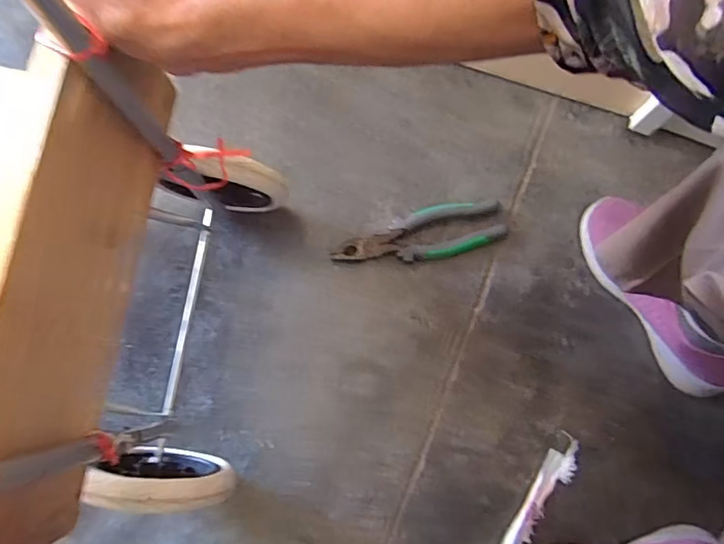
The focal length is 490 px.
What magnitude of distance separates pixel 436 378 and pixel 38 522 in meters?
0.388

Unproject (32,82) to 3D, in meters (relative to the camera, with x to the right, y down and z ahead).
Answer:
(-0.278, -0.160, 0.415)

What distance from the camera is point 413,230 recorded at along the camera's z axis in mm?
599

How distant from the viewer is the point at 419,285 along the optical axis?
23.26 inches

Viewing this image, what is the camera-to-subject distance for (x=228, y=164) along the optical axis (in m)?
0.471

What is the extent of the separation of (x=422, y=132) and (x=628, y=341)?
347mm

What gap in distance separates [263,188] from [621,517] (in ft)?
1.703

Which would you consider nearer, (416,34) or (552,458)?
(416,34)

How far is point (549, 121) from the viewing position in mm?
620

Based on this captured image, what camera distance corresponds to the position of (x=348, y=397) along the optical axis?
1.841ft

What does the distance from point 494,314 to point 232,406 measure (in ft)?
1.054

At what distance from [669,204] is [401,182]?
33.4cm

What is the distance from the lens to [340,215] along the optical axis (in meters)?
0.607

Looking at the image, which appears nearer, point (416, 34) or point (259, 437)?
point (416, 34)

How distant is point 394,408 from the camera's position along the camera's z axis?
56.0 cm

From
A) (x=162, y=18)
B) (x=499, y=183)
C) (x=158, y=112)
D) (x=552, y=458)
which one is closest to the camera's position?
(x=162, y=18)

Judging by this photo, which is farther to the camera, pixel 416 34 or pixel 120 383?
pixel 120 383

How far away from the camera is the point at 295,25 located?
27.5 centimetres

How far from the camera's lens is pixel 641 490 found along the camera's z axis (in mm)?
538

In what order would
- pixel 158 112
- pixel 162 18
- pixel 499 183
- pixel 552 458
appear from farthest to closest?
pixel 499 183
pixel 552 458
pixel 158 112
pixel 162 18

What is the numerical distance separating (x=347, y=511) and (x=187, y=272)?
0.330 metres

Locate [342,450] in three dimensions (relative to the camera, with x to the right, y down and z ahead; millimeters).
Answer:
(-22, 200, 554)

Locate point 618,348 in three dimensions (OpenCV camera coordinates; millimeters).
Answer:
(295, 87, 568)
